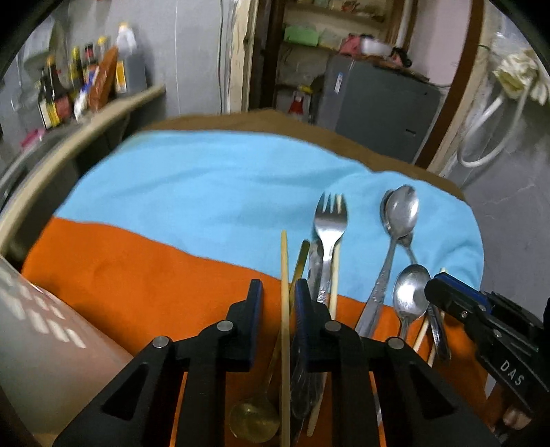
Quick one: depth of the spot at pixel (339, 241)? [centimetres]

Roughly 16.3 cm from the viewpoint.

Which object, the spot at pixel (255, 186) or the spot at pixel (107, 326), has more distance to the camera?

The spot at pixel (255, 186), it's more distant.

Please tell me the depth of the spot at pixel (145, 236) as seen from the camera. [centimetres]

The depth is 13.8 cm.

From the spot at pixel (112, 161), how far is the spot at pixel (339, 241)? [centimetres]

Around 26.2 cm, point to point.

Could you estimate how far the spot at pixel (166, 233) is from the camera? [centimetres]

Estimated at 14.4 cm.

If you measured straight from the spot at pixel (403, 158) to the spot at pixel (145, 236) with a ruler, what would you get? [centimetres]

Straight line: 118.8 cm.

Estimate how far from the lens the spot at pixel (112, 161) is. [centimetres]

Its depth is about 18.4 cm.

Depth of the spot at pixel (403, 158) from the viewer? [centimetres]

The spot at pixel (403, 158) sits about 94.0 cm away.

